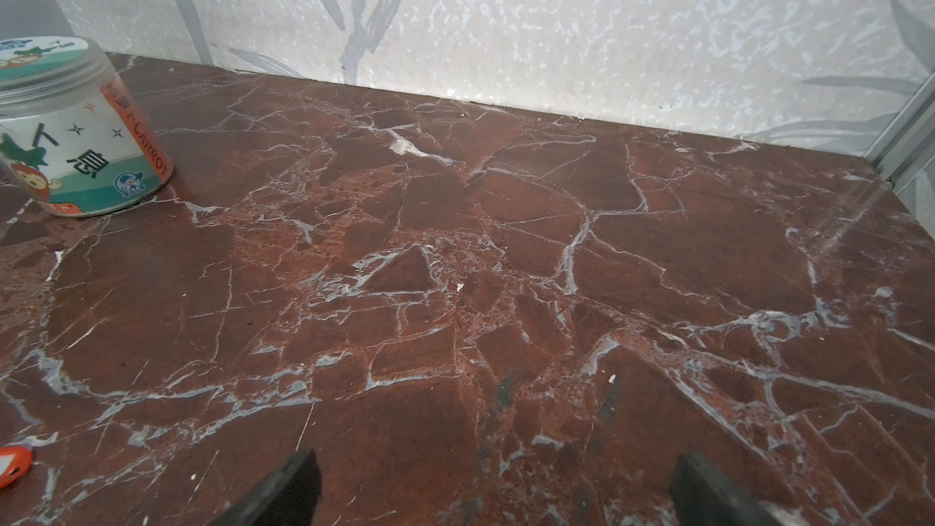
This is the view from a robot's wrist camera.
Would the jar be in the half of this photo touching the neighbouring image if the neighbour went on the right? no
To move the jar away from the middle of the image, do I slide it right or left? left
